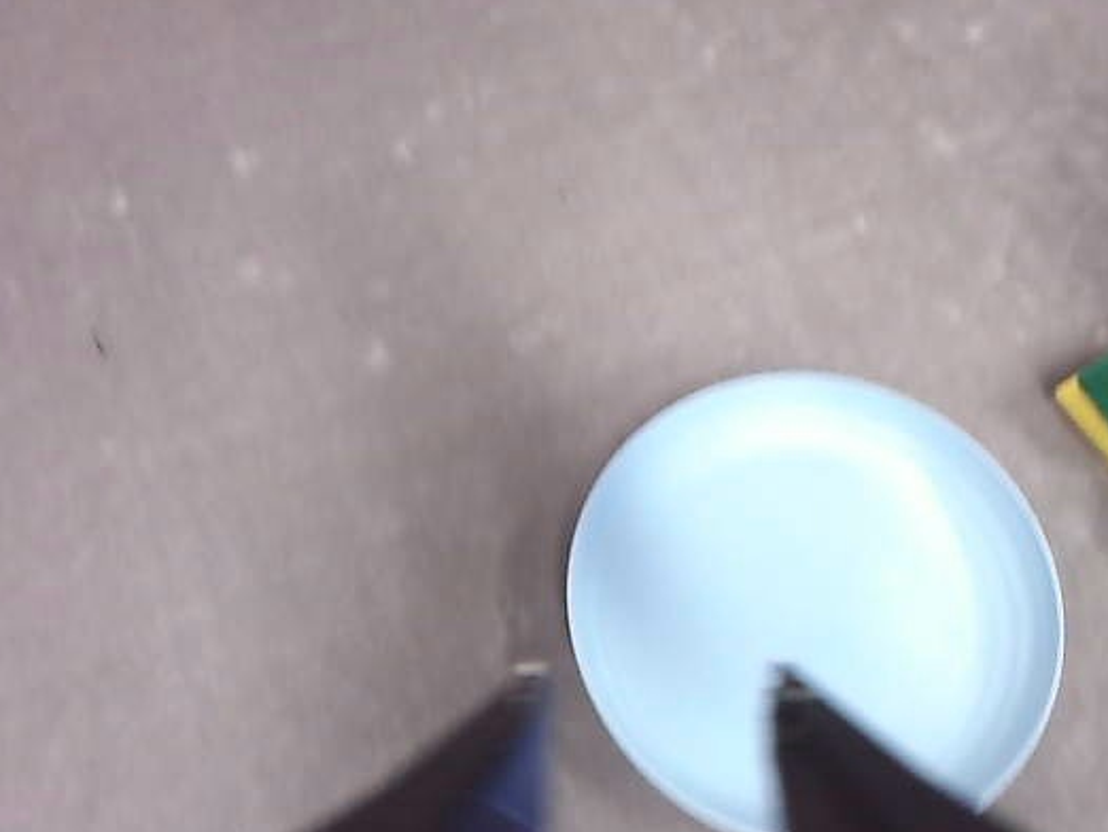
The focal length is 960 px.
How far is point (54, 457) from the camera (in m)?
0.439
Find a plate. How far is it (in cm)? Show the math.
Pixel: (805, 521)
Edges: (574, 641), (1051, 560)
Size in the image = √((1051 - 574)² + (641 - 560)²) = 484 px
Real size ≈ 20.7 cm
Depth = focal length × real size / size in the image = 960 × 20.7 / 484 = 41.1 cm
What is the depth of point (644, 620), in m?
0.407
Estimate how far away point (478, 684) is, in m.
0.400
